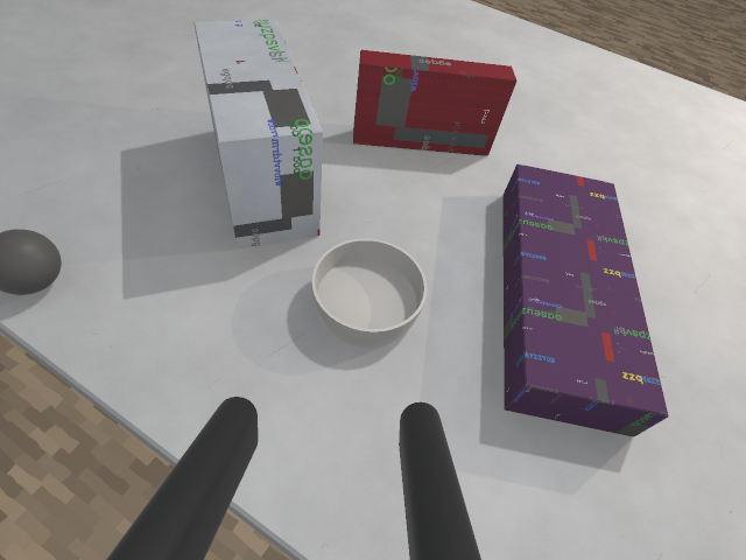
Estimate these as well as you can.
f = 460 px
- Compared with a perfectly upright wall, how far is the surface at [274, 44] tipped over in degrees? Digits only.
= 90
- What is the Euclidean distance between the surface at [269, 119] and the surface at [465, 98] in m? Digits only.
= 0.184
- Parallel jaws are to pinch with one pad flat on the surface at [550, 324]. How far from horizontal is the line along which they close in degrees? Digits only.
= 90
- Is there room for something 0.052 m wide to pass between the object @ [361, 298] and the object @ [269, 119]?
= no
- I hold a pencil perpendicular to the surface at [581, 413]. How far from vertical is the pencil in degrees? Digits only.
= 90
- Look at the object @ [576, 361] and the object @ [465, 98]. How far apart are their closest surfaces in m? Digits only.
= 0.053
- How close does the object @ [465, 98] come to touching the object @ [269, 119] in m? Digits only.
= 0.056
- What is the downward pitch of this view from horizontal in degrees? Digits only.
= 52
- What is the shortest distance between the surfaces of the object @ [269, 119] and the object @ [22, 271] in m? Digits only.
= 0.106
